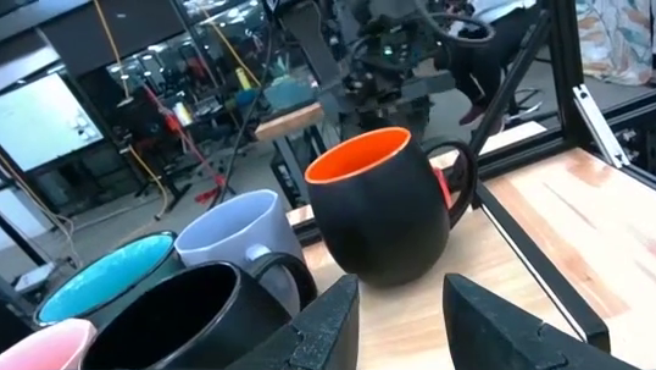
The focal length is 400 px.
Q: how far are the fingertips from the mugs? I need it in meters. Return JSON.

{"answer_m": 0.185}

